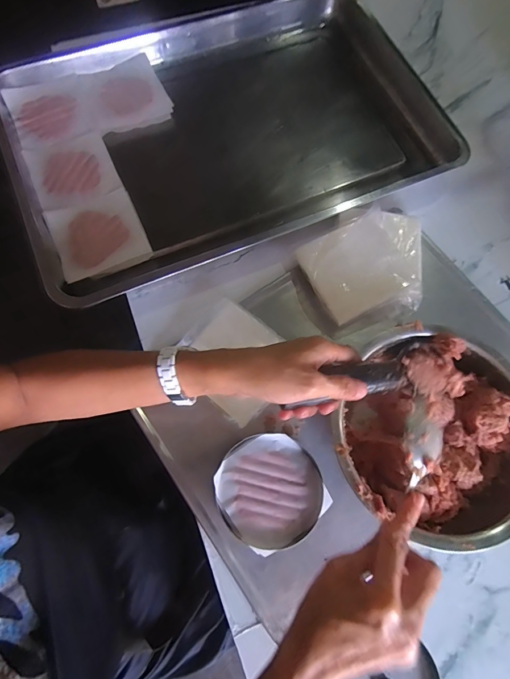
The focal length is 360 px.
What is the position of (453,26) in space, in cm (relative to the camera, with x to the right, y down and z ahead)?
(34.5, -54.5, 64.0)

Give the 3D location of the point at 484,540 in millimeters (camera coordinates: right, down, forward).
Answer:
(213, 186, 339)

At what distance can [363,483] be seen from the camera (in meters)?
0.340

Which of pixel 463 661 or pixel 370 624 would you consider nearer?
pixel 370 624

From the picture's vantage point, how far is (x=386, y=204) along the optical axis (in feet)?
1.706

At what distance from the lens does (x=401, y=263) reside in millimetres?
456

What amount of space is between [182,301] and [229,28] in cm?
46.4

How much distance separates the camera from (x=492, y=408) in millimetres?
359

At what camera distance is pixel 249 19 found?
0.580 meters

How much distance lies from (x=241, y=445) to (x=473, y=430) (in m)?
0.240

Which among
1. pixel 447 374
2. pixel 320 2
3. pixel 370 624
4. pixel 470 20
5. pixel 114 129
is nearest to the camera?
pixel 370 624

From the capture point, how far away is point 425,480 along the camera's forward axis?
1.161 ft

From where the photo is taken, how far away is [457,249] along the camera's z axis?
51.3cm

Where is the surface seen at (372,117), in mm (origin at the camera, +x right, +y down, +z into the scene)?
(184, -349, 571)

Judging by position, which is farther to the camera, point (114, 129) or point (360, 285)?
point (114, 129)

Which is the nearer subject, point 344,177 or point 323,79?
point 344,177

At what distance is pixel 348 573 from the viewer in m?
0.267

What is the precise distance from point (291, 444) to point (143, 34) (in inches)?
24.48

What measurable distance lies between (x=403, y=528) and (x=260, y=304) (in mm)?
288

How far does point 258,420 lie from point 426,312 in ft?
0.951

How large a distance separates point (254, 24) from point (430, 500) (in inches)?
28.52

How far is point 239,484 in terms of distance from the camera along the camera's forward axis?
393 mm

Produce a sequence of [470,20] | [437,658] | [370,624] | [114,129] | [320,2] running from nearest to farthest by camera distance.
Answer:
[370,624]
[437,658]
[114,129]
[320,2]
[470,20]
